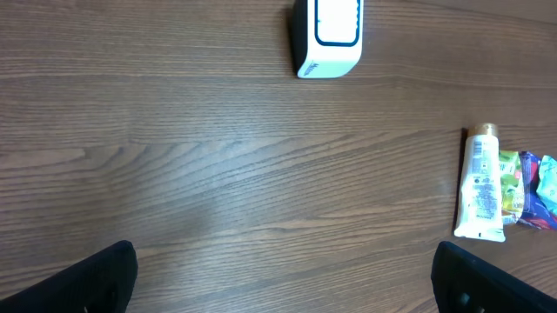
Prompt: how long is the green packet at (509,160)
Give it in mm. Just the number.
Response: 129

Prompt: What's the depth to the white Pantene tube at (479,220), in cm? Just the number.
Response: 48.6

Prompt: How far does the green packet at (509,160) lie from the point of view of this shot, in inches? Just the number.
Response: 20.1

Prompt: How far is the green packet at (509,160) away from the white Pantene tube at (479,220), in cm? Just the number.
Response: 13.0

